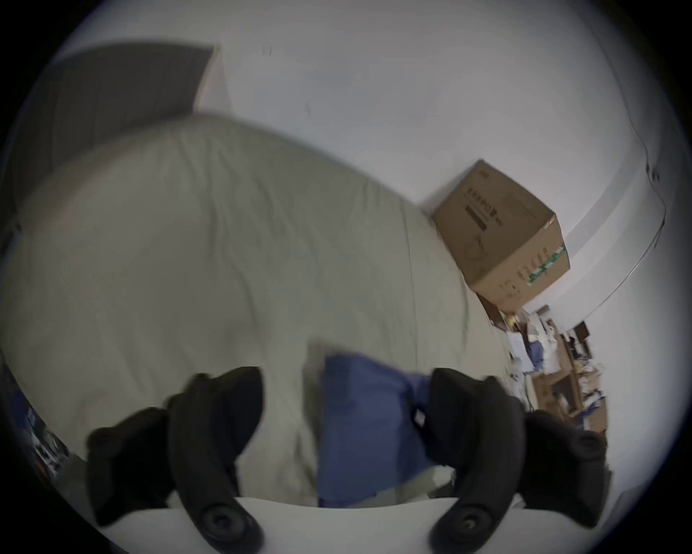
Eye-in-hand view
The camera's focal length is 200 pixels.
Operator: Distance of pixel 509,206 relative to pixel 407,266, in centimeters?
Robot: 64.5
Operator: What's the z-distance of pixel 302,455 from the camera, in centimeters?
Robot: 16.1
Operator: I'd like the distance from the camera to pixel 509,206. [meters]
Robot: 0.686
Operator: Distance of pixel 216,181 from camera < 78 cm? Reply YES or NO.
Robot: YES
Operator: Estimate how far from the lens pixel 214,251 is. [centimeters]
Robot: 25.9
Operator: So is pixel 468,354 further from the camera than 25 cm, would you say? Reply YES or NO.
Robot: YES
